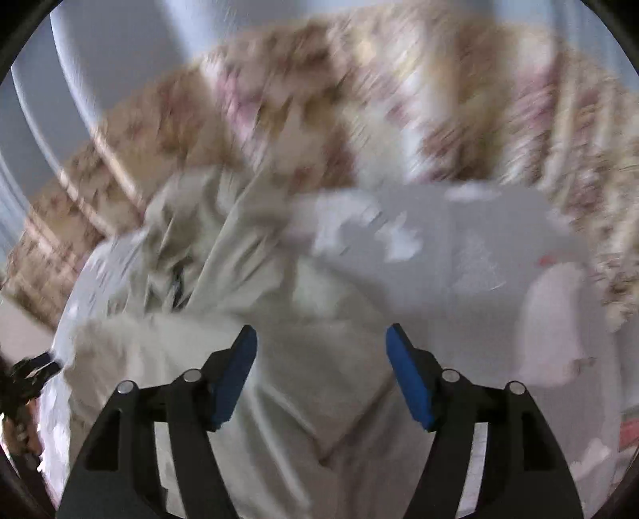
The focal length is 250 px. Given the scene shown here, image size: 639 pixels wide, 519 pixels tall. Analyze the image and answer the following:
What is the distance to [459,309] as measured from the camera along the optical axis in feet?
0.638

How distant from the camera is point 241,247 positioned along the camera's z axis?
0.795ft

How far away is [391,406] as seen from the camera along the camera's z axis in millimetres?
160

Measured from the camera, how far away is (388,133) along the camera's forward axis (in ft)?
1.037

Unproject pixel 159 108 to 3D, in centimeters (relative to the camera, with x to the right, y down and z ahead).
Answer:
(-28.0, -26.8, 29.5)

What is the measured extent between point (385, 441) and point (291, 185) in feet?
1.283

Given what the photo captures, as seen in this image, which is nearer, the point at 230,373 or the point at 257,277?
the point at 230,373

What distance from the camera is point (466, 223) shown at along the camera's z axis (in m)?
0.252

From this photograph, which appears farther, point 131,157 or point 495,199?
point 131,157

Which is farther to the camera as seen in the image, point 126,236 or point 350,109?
point 126,236

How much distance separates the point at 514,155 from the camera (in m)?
0.260

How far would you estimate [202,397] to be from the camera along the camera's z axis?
6.6 centimetres

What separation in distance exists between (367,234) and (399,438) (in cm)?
21.0

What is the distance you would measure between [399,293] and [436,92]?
0.811ft

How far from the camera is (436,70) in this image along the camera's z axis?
7.88 inches

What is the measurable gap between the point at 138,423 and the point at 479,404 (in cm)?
11.2

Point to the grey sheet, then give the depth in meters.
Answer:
[459,240], 0.240 meters

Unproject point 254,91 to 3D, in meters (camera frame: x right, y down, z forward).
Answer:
(-0.091, -0.238, 0.272)

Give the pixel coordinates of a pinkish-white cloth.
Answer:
(559,319)
